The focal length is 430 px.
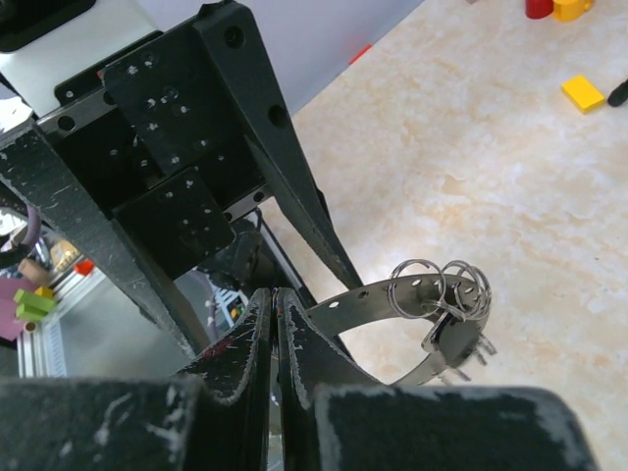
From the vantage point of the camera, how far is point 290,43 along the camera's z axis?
0.748m

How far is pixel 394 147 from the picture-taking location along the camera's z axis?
65.0 cm

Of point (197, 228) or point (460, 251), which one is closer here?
point (197, 228)

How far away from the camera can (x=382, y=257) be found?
1.912 feet

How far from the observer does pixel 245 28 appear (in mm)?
156

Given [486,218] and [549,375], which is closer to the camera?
[549,375]

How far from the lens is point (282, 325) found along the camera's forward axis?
10.7cm

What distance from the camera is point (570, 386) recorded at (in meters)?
0.433

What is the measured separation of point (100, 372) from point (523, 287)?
26.62 inches

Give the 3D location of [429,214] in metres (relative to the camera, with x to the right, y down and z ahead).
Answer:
(0.153, -0.028, 0.579)

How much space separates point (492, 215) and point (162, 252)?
46.2 cm

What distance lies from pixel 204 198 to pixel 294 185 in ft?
0.145

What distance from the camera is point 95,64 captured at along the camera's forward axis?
15.5 cm

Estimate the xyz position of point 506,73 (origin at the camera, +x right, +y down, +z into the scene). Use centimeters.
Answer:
(27.3, -23.1, 61.8)

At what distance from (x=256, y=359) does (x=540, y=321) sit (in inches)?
18.32

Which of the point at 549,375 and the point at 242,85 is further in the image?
the point at 549,375

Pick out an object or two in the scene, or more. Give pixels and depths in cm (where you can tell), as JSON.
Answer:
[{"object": "keyring", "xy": [362, 294]}, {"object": "yellow block", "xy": [583, 93], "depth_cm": 54.5}]

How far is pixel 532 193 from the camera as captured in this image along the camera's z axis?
1.741ft
